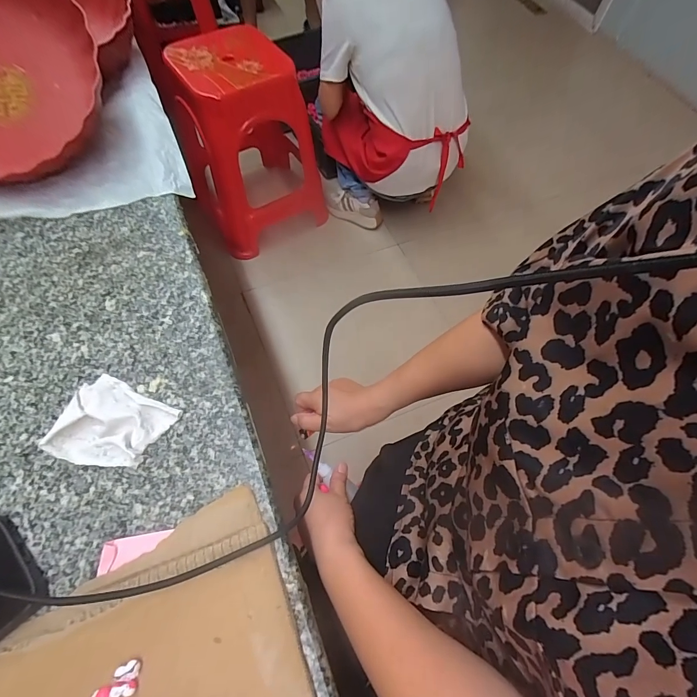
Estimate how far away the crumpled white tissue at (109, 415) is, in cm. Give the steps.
Opposite edges: (38, 446), (181, 412)
Actual size ≈ 11.8 cm
Size in the image = √((181 - 38)² + (446 - 412)²) = 147 px
Focal length ≈ 350 px
Distance from the camera = focal length · actual size / size in the image = 350 · 11.8 / 147 = 28.1 cm
